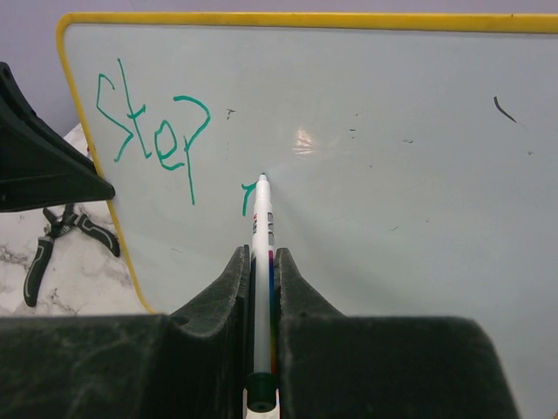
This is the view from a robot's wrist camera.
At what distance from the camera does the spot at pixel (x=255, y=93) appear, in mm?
178 millimeters.
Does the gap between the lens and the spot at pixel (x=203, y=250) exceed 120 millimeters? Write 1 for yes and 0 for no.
1
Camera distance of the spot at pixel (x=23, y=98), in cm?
25.7 centimeters.
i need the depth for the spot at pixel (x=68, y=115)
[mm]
662 millimeters.
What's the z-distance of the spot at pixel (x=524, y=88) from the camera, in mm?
128 millimeters.
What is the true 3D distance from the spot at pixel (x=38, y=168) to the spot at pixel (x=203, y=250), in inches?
5.4 inches.
